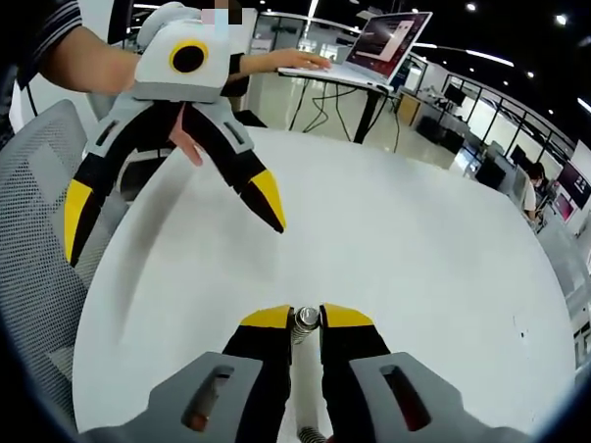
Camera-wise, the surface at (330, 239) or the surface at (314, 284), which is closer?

surface at (314, 284)

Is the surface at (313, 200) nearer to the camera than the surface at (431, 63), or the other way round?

surface at (313, 200)

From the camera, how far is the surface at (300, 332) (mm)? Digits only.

117

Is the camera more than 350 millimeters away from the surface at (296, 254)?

no

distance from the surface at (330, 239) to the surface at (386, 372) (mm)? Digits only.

183

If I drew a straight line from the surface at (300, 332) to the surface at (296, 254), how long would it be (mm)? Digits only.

98

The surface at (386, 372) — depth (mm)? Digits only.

49

